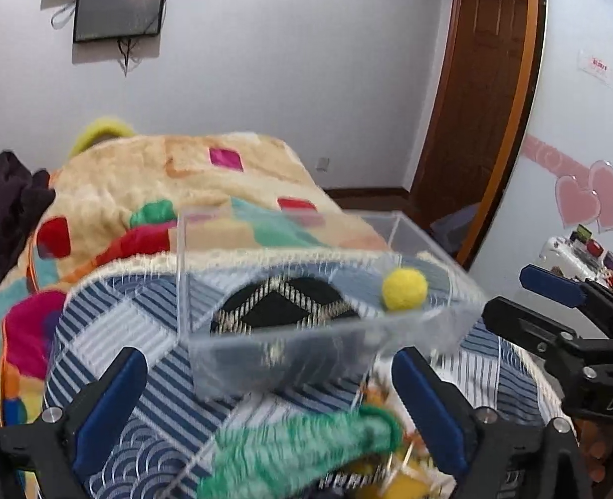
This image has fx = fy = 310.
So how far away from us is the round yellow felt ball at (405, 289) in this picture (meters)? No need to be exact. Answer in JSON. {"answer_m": 0.30}
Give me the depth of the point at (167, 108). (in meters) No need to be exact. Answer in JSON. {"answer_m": 1.25}
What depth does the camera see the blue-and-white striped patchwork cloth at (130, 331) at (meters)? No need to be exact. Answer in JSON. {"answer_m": 0.22}
